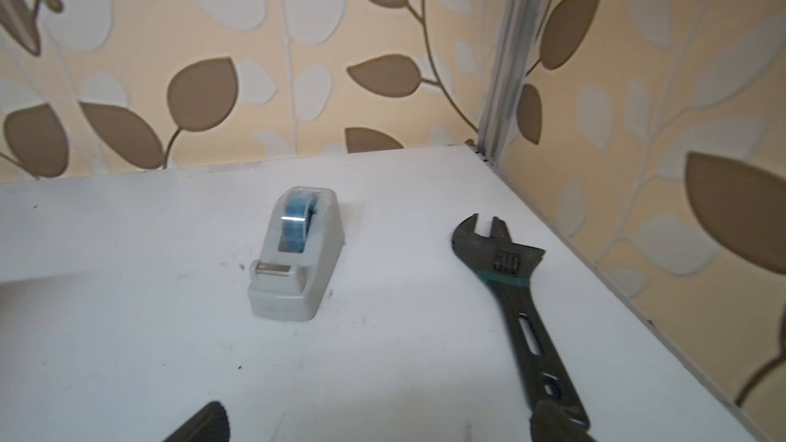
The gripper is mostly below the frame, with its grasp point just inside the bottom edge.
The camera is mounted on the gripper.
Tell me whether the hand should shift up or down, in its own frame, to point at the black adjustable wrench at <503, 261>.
You'd move down.

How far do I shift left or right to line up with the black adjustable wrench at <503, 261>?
My estimate is 11.3 centimetres to the right.

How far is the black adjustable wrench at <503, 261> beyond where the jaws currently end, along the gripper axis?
Close to 17.8 centimetres.

